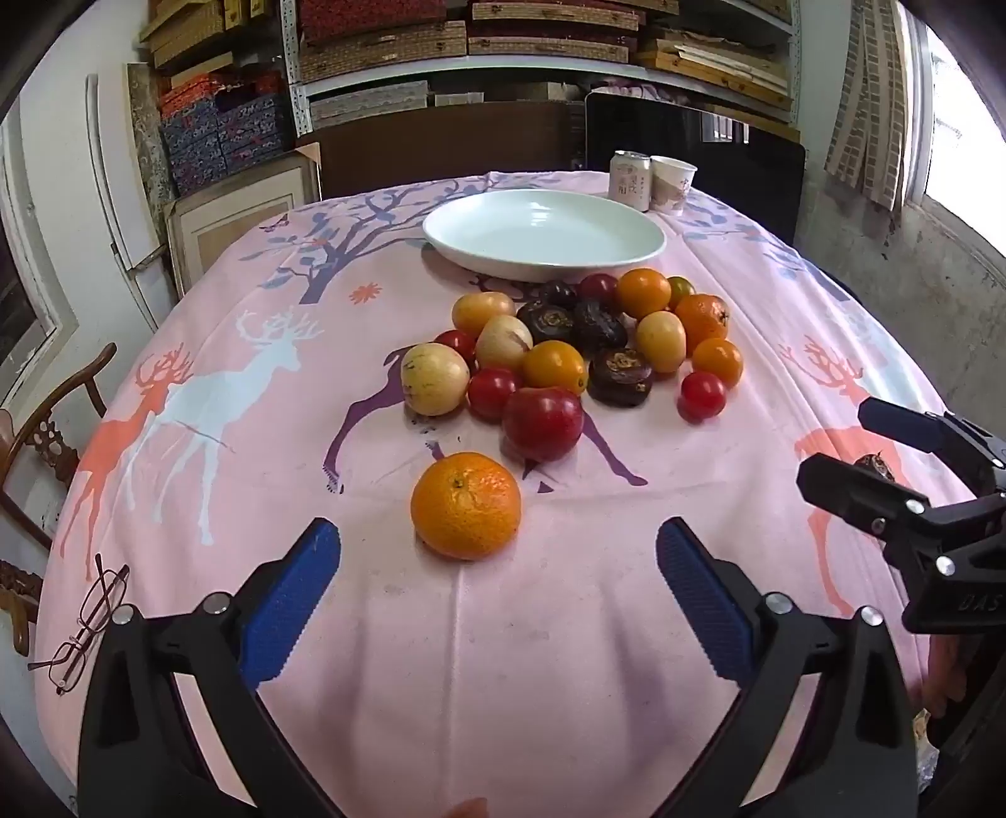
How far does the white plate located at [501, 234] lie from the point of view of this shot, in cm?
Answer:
Roughly 40.7 cm.
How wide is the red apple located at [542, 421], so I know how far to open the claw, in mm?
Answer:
The red apple located at [542, 421]: about 40 mm.
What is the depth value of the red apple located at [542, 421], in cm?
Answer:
18.4 cm or so.
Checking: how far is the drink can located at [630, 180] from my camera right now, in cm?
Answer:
45.8 cm, roughly.
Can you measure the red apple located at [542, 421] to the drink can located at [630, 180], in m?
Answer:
approx 0.468 m
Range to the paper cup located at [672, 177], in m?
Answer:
Looks like 0.444 m.
